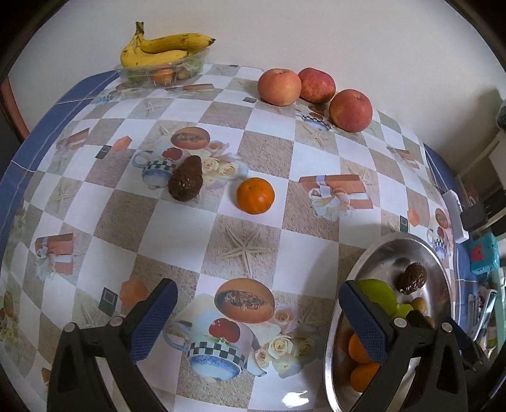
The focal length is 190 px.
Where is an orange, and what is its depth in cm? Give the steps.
Pixel: (255, 192)
Opposite edges: (236, 196), (274, 196)
Size in the image = 274 - 236 = 38 px
True size ≈ 3.6 cm
Distance = focal length * true size / size in the image = 190 * 3.6 / 38 = 18.0 cm
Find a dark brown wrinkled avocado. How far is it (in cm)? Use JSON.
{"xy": [185, 182], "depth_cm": 16.9}
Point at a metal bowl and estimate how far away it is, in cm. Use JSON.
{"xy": [391, 255], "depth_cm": 19.0}
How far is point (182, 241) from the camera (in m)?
0.174
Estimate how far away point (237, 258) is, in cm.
17.6
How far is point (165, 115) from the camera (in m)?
0.236
